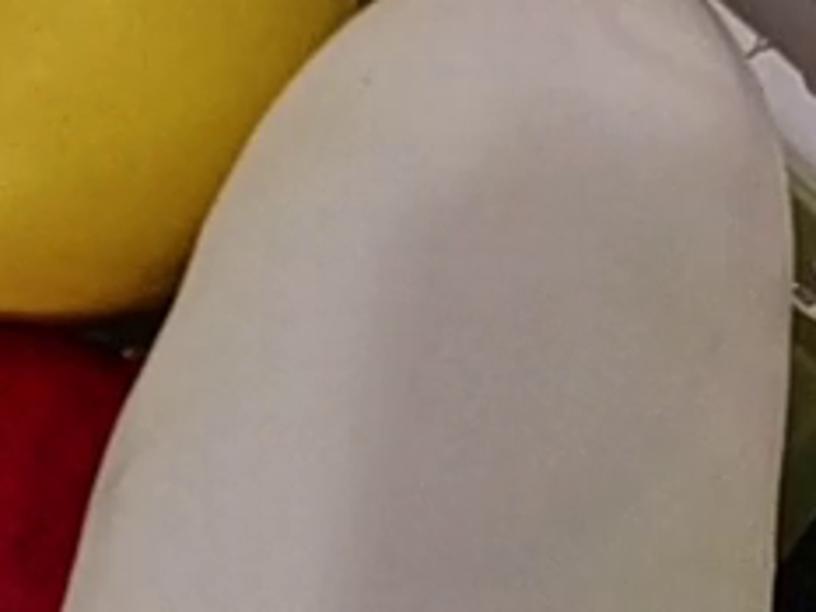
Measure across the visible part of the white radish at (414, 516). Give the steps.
True span ≈ 5.1 cm
Edge pixels: (94, 494), (776, 542)
Span in pixels = √((776 - 94)² + (542 - 494)²) = 684 px
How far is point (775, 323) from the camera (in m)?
0.091
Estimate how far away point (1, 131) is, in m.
0.110
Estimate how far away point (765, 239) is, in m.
0.091
